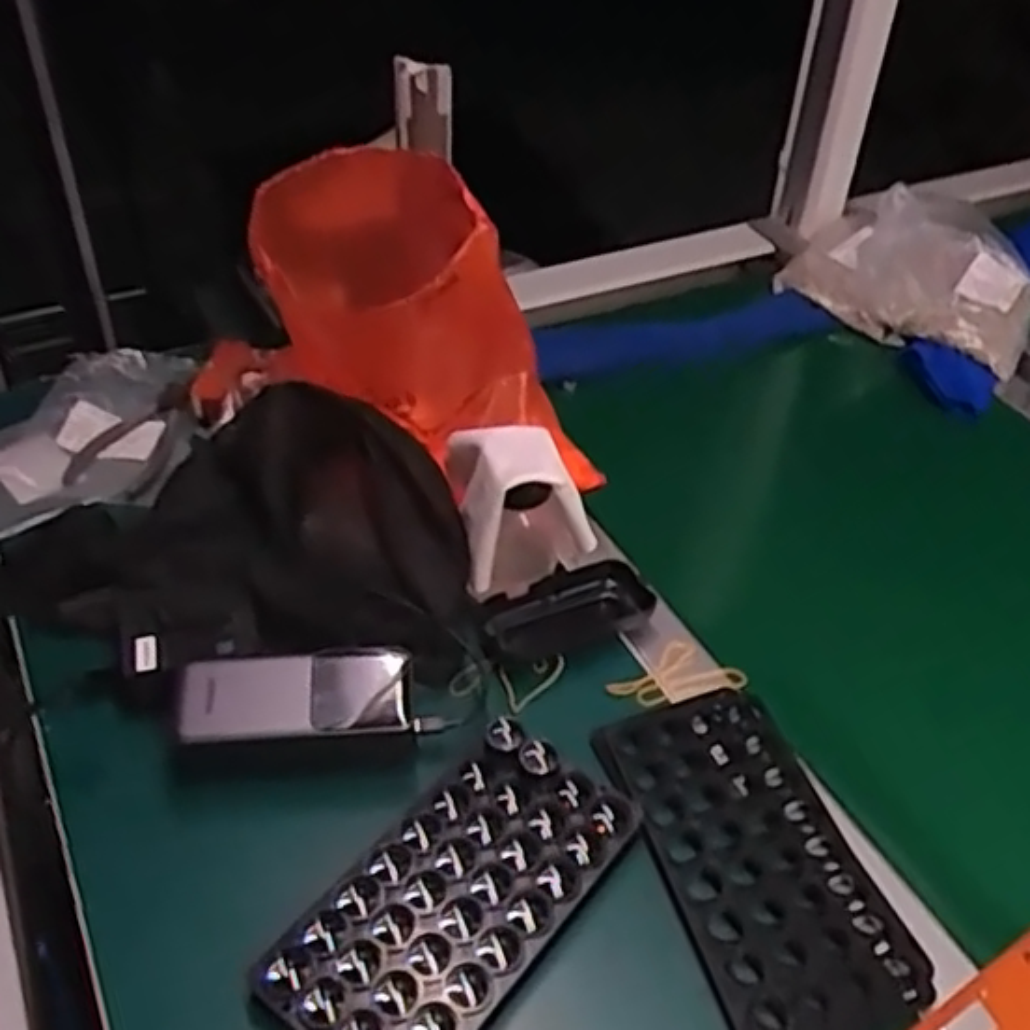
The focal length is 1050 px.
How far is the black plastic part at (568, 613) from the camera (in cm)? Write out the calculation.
Edge pixels: (484, 648), (649, 587)
True span ≈ 11.7 cm
Span in pixels = √((649 − 484)² + (648 − 587)²) = 176 px
Distance = focal length × true span ÷ span in pixels = 1050 × 11.7 ÷ 176 = 69.8 cm
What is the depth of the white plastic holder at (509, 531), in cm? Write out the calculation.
Edge pixels: (489, 427), (521, 593)
True span ≈ 11.2 cm
Span in pixels = √((521 − 489)² + (593 − 427)²) = 169 px
Distance = focal length × true span ÷ span in pixels = 1050 × 11.2 ÷ 169 = 69.6 cm
